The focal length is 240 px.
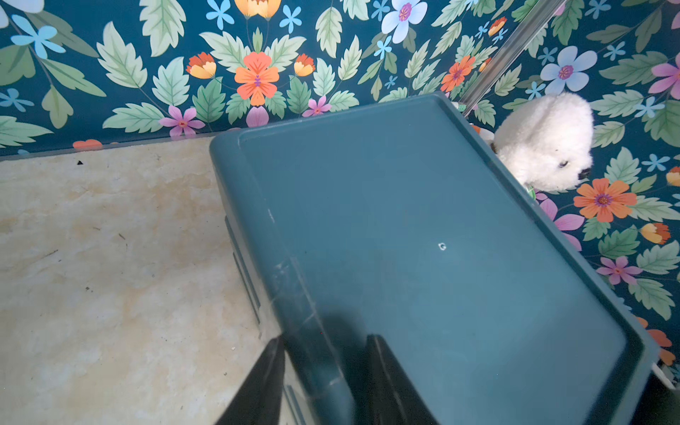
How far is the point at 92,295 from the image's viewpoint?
25.3cm

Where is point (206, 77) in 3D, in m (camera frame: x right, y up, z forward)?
(-0.179, 0.187, 0.346)

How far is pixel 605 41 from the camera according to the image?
46.1 cm

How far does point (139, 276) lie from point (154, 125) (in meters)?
0.223

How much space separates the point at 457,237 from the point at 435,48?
0.506m

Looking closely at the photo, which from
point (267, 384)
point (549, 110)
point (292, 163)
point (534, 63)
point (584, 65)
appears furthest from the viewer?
point (534, 63)

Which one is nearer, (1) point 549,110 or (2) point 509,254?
(2) point 509,254

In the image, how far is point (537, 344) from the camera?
0.399 feet

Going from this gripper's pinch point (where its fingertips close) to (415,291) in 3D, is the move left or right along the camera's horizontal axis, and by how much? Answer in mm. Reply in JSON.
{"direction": "right", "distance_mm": 42}

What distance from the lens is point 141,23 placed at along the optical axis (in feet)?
0.892

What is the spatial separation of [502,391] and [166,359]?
0.952 ft

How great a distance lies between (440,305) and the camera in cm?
11.5

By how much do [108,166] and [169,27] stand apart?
19.0 centimetres

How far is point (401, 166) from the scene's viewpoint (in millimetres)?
150

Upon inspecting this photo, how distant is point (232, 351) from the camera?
0.263 m

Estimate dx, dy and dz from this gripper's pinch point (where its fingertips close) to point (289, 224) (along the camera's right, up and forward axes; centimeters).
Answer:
(-1.9, 4.6, 1.7)

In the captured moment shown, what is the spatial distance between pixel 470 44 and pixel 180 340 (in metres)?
0.723

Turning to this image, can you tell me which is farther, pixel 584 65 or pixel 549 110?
pixel 584 65

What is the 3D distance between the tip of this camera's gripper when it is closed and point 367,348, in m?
0.016

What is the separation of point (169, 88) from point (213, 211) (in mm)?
176

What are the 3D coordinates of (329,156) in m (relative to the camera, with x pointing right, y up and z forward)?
(0.000, 0.031, 0.138)

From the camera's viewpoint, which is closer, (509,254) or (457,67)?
(509,254)

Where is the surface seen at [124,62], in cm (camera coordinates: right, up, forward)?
(-25.3, 17.6, 29.3)

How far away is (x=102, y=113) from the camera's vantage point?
32.1 cm

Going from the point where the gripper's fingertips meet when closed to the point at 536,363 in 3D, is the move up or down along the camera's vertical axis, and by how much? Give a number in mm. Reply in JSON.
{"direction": "down", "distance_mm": 19}

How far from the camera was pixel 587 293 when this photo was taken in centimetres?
14.6

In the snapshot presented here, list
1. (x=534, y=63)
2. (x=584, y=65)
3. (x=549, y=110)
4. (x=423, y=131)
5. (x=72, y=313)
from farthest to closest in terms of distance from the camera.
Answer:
1. (x=534, y=63)
2. (x=584, y=65)
3. (x=549, y=110)
4. (x=72, y=313)
5. (x=423, y=131)
